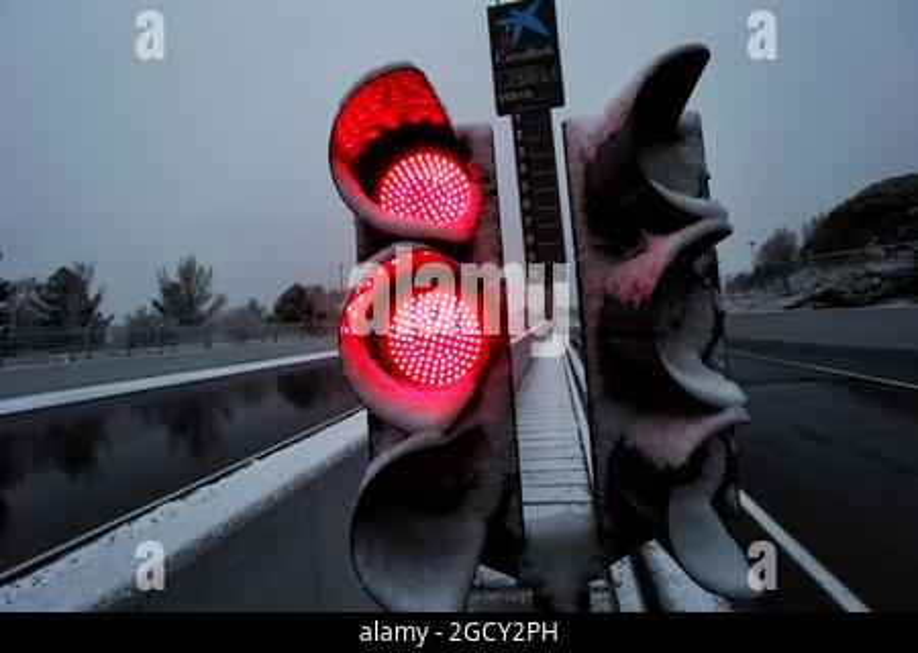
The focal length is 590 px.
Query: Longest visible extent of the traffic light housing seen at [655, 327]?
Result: 97.0 cm.
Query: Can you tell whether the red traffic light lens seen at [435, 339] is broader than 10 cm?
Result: Yep.
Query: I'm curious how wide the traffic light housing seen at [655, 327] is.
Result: Close to 26.1 cm.
